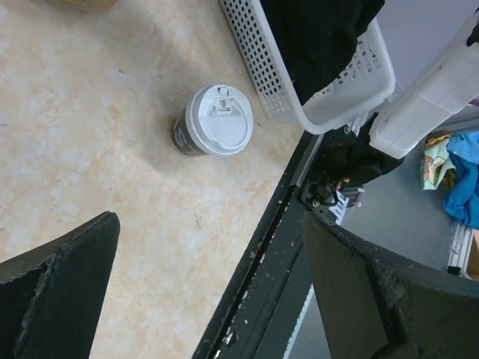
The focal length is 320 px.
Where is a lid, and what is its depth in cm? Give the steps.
Pixel: (221, 111)
Edges: (217, 84), (226, 154)
Size in the image = √((226 - 217)² + (154 - 84)²) = 71 px
Actual size ≈ 8.3 cm
Depth = focal length × actual size / size in the image = 320 × 8.3 / 71 = 37.4 cm
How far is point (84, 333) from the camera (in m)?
0.110
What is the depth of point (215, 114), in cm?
38.1
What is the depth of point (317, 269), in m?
0.129
